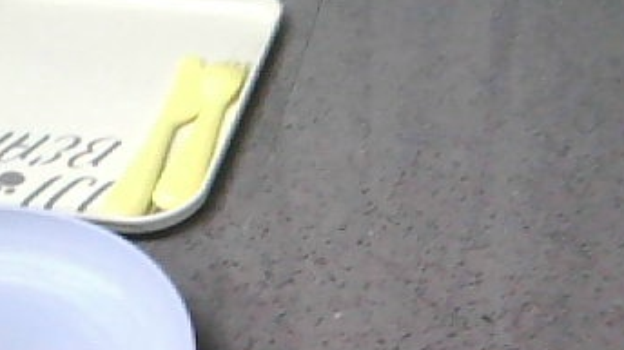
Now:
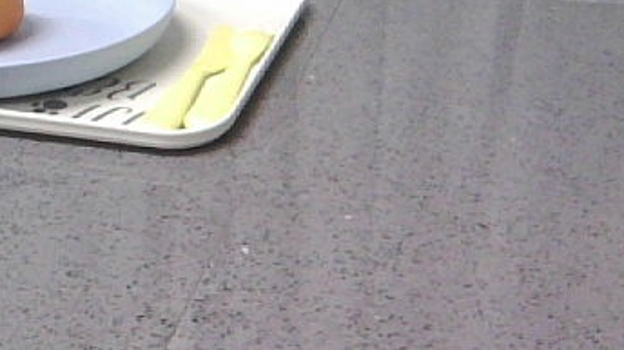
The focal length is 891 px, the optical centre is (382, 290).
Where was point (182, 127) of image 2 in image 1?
[151, 209]
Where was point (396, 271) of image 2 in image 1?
out of view
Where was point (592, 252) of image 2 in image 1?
[608, 348]
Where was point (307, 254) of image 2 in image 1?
out of view
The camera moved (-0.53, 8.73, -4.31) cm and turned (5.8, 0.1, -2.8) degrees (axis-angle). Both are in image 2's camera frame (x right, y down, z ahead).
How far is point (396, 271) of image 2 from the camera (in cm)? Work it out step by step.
Match in image 1: out of view, so can't triangulate
Depth ≈ 40.7 cm
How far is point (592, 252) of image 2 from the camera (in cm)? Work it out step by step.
Match in image 1: (608, 348)
Lens distortion: small
Without the rotation = (608, 348) rotated by (-5.8, -0.1, 2.8) degrees = (604, 451)
Disparity in y = 451 - 252 = 199 px
Pixels from centre = 451 - 290 = 161 px
Depth = (focal length · move down - pixels from centre · move ahead) / disparity = (891 · 8.73 - 161 · (-4.31)) / 199 = (7778.43 - (-693.91)) / 199 = 8472.34 / 199 = 42.6 cm
